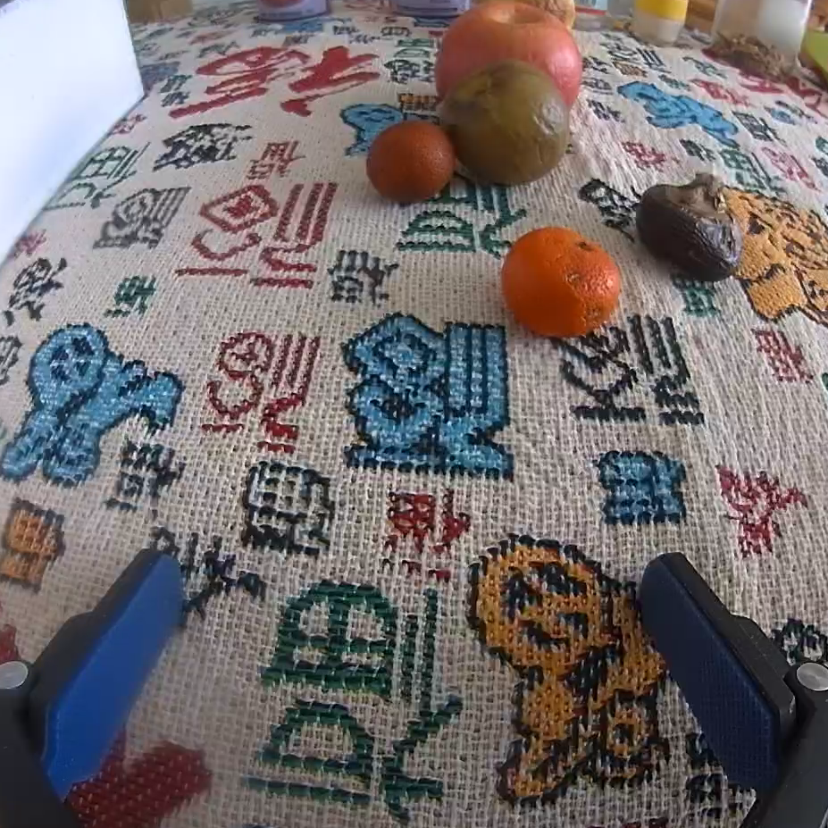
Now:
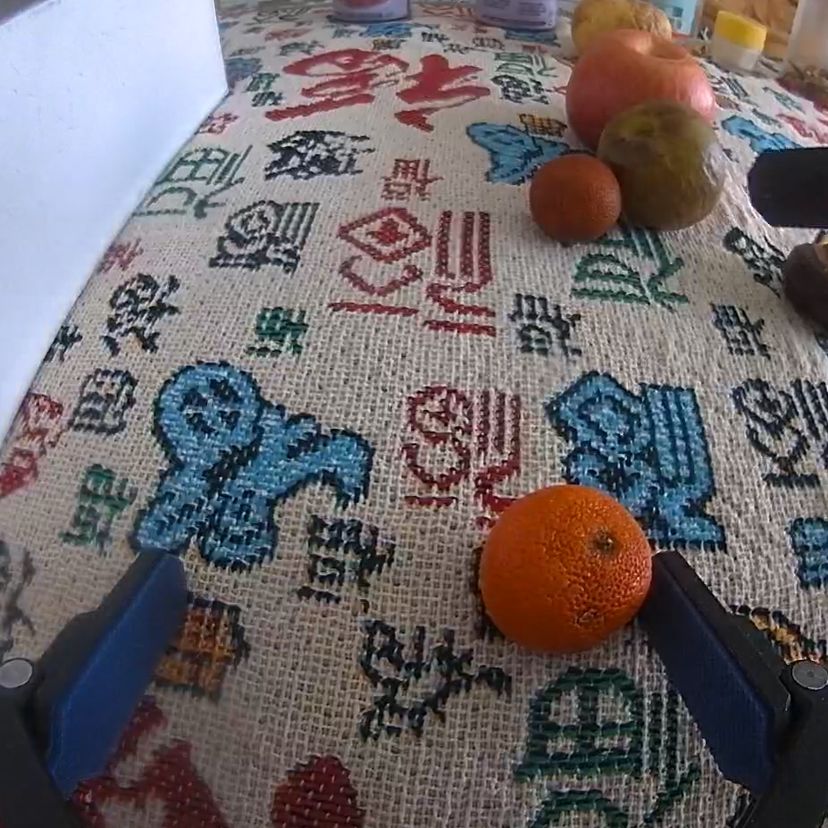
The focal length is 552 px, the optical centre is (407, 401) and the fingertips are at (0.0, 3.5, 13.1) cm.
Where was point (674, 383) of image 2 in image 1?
[483, 321]
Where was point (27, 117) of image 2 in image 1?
out of view
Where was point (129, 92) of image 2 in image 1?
[41, 103]
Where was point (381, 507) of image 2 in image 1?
[181, 434]
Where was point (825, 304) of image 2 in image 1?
[675, 240]
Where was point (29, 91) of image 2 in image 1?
out of view
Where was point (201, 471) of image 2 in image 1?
[54, 410]
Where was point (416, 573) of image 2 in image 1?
[199, 488]
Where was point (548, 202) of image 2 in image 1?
[378, 165]
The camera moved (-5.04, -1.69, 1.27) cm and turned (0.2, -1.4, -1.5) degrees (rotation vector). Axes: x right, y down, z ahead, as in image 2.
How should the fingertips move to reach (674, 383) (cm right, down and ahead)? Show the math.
In image 1: (483, 321)
Lens distortion: too large to triangulate
Depth ≈ 14.6 cm
Right of the camera ≈ 7.7 cm
Down from the camera ≈ -0.5 cm
From the fingertips = (right, down, depth) - fingertips = (7.7, -0.5, 14.6) - (0.0, 3.5, 13.1) = (7.7, -4.0, 1.5) cm
Is that point where the fingertips would close? no
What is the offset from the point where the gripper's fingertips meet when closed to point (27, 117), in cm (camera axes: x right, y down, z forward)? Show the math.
In image 1: out of view, so can't triangulate
Depth ≈ 12.2 cm
Right of the camera ≈ -11.6 cm
Down from the camera ≈ -8.7 cm
From the fingertips = (right, down, depth) - fingertips = (-11.6, -8.7, 12.2) - (0.0, 3.5, 13.1) = (-11.6, -12.2, -0.9) cm
Is that point where the fingertips would close? no
